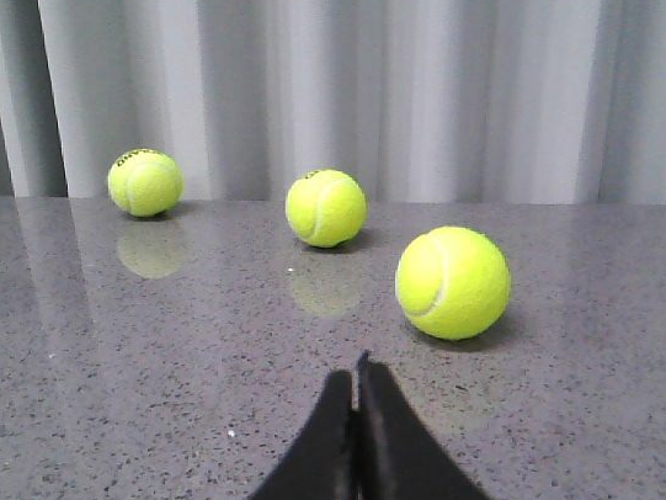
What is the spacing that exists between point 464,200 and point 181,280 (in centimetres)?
34.4

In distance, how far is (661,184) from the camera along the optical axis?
64.6 cm

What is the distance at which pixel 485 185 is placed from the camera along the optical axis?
67.6 centimetres

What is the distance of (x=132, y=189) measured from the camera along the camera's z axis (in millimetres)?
571

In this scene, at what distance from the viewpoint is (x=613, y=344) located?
0.355 meters

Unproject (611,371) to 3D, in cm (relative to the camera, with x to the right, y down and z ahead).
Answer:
(15.1, 6.6, 32.8)

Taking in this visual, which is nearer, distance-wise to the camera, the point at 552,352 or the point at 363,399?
the point at 363,399

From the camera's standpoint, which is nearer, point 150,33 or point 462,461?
point 462,461

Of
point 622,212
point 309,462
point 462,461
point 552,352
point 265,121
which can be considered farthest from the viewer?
point 265,121

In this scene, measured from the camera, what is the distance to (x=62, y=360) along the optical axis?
34.9 cm

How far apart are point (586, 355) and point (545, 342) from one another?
2.4 centimetres

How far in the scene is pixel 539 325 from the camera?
379 millimetres

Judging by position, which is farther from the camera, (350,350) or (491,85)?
(491,85)

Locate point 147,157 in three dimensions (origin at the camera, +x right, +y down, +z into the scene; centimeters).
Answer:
(-17.6, -8.8, 58.2)

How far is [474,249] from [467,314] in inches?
1.46

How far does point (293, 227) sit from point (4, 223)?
0.292 meters

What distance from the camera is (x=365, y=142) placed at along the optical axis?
66.8cm

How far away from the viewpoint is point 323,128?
25.32 inches

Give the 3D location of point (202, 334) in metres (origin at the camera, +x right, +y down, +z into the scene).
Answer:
(-0.080, 0.052, 0.374)

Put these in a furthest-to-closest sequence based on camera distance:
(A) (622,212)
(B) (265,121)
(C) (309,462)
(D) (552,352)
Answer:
(B) (265,121) > (A) (622,212) > (D) (552,352) > (C) (309,462)

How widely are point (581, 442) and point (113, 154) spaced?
1.907 ft

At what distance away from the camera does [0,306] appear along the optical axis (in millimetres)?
416

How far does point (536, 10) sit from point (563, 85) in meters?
0.079
